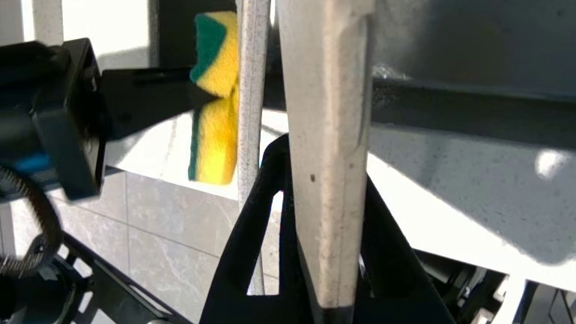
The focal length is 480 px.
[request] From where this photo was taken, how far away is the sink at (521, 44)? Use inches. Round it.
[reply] Around 21 in.
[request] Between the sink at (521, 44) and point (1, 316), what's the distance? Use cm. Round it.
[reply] About 65 cm, straight-line.
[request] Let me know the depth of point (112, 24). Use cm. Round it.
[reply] Point (112, 24) sits about 56 cm away.
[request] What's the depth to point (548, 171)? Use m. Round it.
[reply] Around 0.35 m.
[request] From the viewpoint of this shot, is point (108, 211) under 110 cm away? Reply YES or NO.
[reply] NO
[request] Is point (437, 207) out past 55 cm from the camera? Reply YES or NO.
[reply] NO
